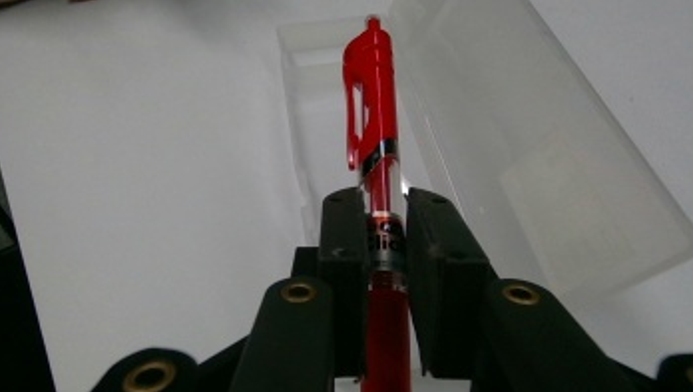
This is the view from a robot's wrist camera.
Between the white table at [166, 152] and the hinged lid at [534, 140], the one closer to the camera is the hinged lid.
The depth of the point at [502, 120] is 0.189 m.
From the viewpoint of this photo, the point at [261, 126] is 0.250 m away.
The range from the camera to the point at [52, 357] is 0.178 m.
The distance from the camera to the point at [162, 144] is 0.242 m.
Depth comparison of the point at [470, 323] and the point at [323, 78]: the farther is the point at [323, 78].
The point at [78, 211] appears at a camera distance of 0.217 m.
